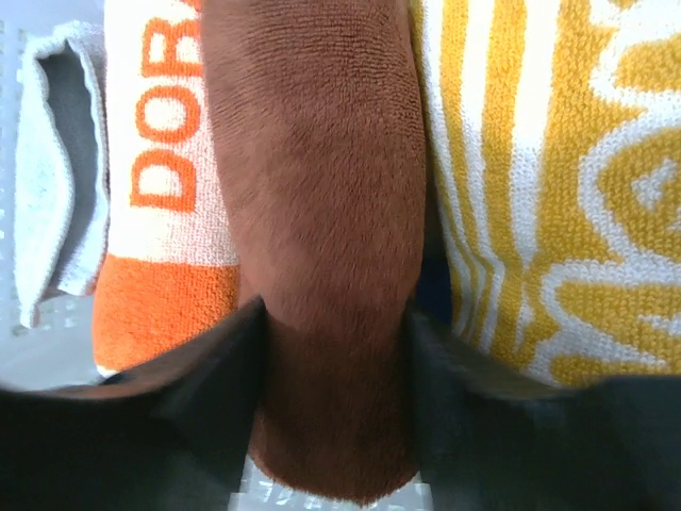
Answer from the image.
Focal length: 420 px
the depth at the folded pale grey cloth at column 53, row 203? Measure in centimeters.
19.1 cm
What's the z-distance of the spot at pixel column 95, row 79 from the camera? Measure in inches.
6.9 in
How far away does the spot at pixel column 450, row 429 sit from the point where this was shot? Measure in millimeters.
80 mm
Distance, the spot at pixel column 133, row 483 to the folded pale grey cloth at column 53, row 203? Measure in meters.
0.174 m
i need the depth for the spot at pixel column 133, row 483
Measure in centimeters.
6.3 cm
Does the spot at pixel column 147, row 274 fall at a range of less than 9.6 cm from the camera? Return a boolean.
False
